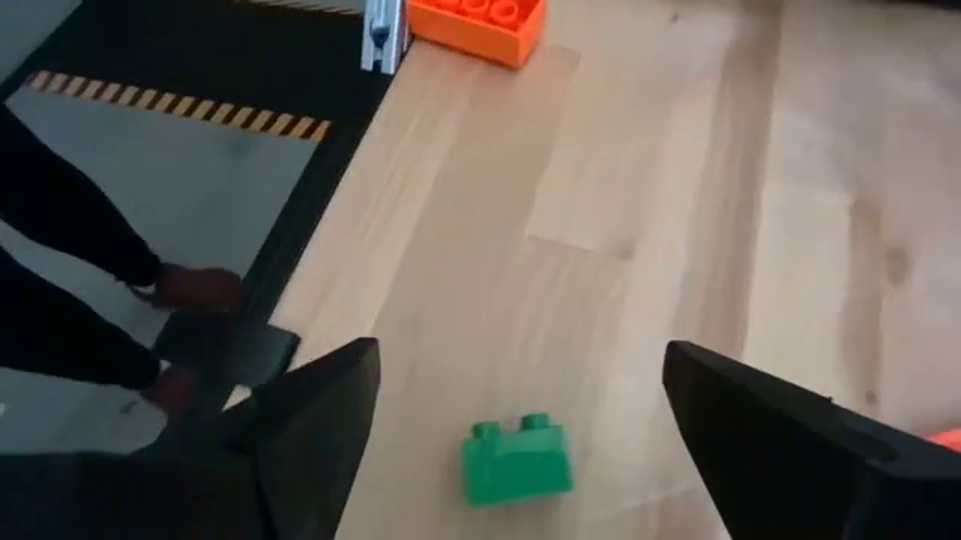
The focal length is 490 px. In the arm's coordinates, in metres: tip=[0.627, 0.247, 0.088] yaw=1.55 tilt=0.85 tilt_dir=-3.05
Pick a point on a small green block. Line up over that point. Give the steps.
Small green block: pixel (515, 461)
Spot straight below the gripper: (538, 406)
Error right in the image ≈ -0.007 m
Error up in the image ≈ -0.016 m
Image right, in the arm's axes = (cos(yaw), sin(yaw)) = (cos(1.55), sin(1.55)) = (0.021, 1.000)
Image up, in the arm's axes = (-sin(yaw), cos(yaw)) = (-1.000, 0.021)
Move = error right × image right + error up × image up = -0.007 × (0.021, 1.000) + (-0.016) × (-1.000, 0.021) = (0.016, -0.007) m
Target = tip + move = (0.627, 0.247) + (0.016, -0.007) = (0.643, 0.240) m
Length of the move = √(0.016² + (-0.007)²) = 0.017 m
Lined up already (within 0.02 m)? 0.017 < 0.02, so yes
